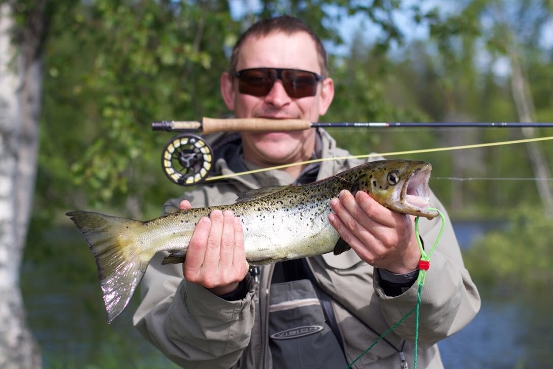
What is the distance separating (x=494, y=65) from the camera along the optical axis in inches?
1590

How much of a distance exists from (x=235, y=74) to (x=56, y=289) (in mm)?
18564

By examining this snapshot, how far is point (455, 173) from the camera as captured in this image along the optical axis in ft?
178

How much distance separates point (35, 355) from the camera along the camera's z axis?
5.95 m

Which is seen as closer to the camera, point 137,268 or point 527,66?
point 137,268

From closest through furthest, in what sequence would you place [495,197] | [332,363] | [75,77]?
[332,363], [75,77], [495,197]

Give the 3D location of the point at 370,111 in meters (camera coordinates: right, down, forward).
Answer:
(1.12, -0.87, 7.27)

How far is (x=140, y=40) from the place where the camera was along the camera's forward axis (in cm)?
554

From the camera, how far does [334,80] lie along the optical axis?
6.98m

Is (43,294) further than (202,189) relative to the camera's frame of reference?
Yes

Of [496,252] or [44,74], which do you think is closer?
[44,74]

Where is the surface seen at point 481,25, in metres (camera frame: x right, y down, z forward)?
(2.82, -2.18, 8.39)

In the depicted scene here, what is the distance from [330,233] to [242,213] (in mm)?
408

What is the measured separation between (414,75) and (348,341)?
57940 millimetres

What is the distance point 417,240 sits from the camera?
8.02 feet

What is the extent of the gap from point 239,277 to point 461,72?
104 feet

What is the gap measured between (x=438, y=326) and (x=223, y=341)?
96cm

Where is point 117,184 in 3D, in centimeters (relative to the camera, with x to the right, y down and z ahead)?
(-151, 0, 579)

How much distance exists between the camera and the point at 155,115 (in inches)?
231

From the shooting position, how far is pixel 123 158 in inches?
221

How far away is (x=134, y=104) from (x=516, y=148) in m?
41.6

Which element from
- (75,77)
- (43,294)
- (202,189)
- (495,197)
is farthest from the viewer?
(495,197)

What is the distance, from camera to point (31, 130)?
6434mm
